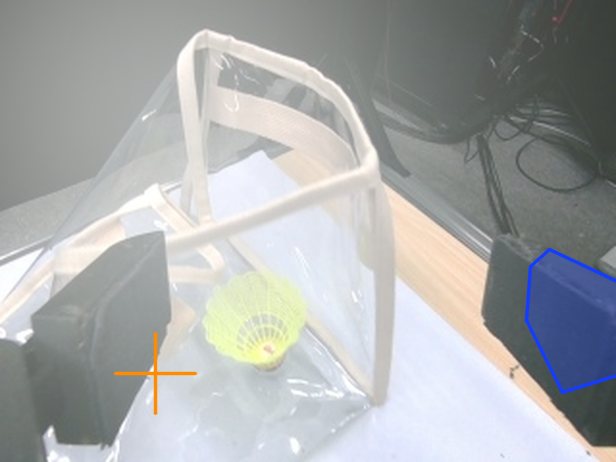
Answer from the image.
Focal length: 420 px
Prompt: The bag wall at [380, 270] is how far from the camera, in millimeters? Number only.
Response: 199

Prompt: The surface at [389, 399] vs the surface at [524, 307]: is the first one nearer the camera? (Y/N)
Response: N.

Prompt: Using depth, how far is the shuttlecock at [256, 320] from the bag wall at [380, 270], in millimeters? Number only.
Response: 106

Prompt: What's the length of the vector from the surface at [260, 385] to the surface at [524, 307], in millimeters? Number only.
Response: 260

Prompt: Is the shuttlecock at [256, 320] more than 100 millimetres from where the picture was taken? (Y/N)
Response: Y.

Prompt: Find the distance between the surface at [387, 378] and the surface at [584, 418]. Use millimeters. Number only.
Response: 216

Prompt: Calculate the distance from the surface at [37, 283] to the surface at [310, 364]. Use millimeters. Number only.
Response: 206

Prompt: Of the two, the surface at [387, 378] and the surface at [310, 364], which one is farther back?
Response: surface at [310, 364]

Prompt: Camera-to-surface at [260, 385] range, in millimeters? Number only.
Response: 311

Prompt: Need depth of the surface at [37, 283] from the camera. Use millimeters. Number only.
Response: 283

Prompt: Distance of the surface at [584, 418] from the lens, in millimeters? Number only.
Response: 71

